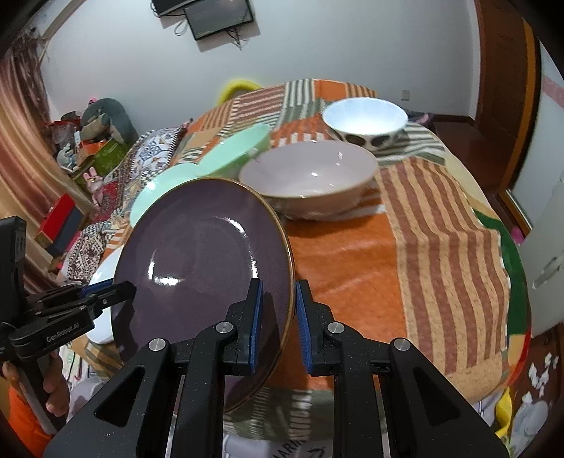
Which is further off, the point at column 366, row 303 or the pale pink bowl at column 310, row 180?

The pale pink bowl at column 310, row 180

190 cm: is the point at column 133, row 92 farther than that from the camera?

No

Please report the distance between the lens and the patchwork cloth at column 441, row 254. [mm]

162 mm

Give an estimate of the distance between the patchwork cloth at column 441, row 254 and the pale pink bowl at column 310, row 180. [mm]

183 mm

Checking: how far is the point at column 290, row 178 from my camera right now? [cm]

28.2 cm

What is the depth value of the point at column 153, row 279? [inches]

7.0 in

